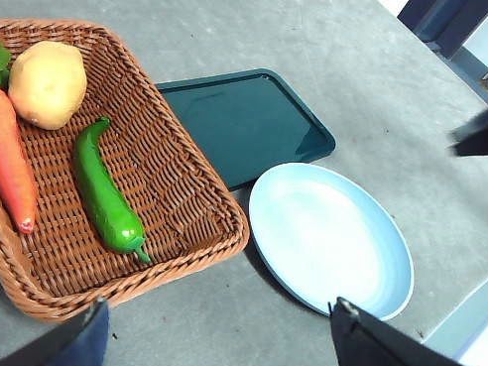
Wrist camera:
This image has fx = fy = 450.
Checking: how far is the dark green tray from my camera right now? From the look of it, the dark green tray is 56.2 cm from the camera.
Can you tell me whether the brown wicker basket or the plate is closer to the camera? Of the brown wicker basket and the plate, the camera is closer to the brown wicker basket.
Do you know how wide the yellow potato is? To fit around the yellow potato, the fingers should spread 6.4 cm.
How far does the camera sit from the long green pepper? The photo places the long green pepper at a depth of 36.6 cm.
